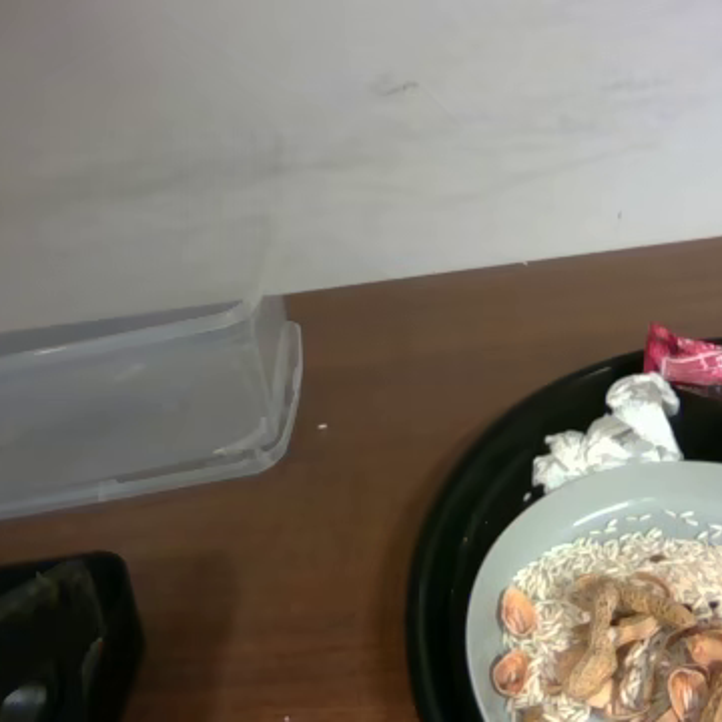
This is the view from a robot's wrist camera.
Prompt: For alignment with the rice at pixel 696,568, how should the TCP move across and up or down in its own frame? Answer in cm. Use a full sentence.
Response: The sideways and vertical offset from the gripper's axis to the rice at pixel 696,568 is 11.6 centimetres to the right and 12.6 centimetres down.

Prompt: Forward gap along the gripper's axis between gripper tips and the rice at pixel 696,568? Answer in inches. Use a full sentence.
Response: Along where the gripper points, the separation between its tips and the rice at pixel 696,568 is 5.4 inches.

